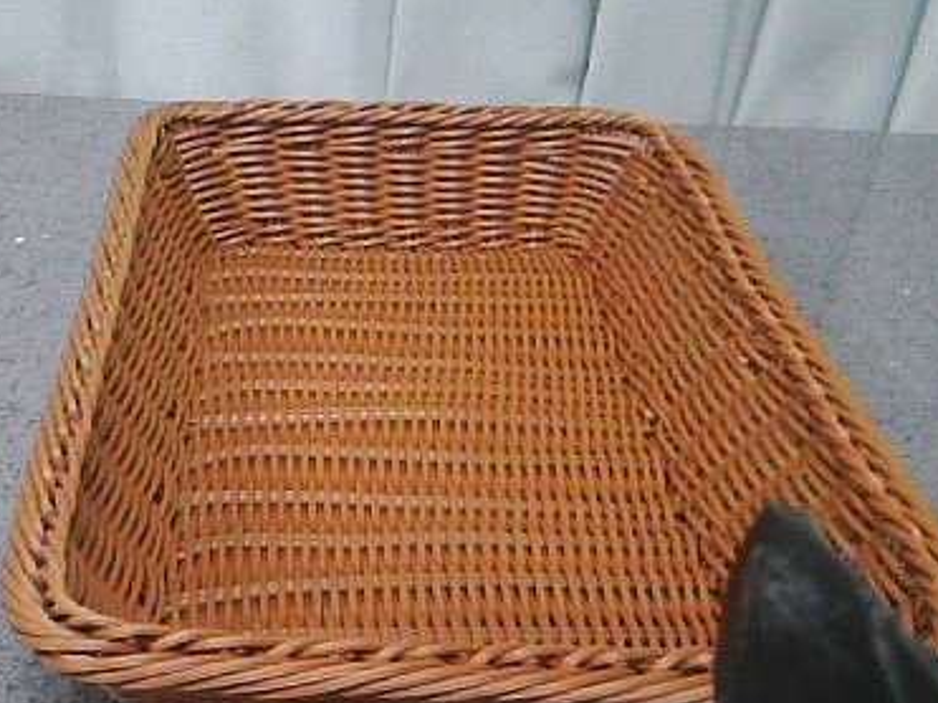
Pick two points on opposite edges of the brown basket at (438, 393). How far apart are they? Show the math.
True span ~ 24.1 cm
Opposite edges: (42, 429), (869, 420)
Apparent span = sqrt((869 - 42)**2 + (429 - 420)**2) = 827 px
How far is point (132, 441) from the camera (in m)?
0.388
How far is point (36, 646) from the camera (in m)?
0.279
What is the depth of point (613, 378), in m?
0.485
